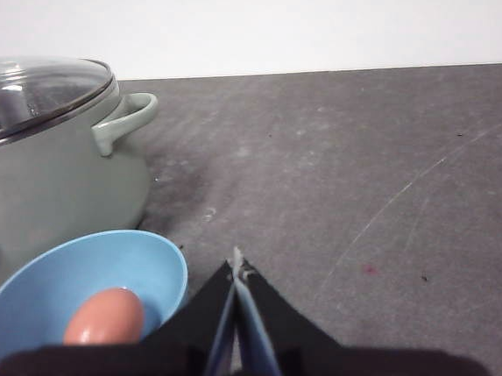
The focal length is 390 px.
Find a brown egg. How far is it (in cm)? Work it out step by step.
Position in the image: (104, 316)
Edge pixels: (71, 317), (144, 315)
Size in the image = sqrt((144 - 71)^2 + (317 - 315)^2) = 73 px
Actual size: about 4.4 cm
Depth = focal length * actual size / size in the image = 390 * 4.4 / 73 = 23.5 cm
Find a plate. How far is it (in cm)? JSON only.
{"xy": [46, 287], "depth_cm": 27.0}
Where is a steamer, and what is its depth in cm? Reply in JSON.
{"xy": [33, 178], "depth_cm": 26.1}
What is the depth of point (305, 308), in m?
0.275
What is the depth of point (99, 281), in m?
0.288
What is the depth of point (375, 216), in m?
0.350
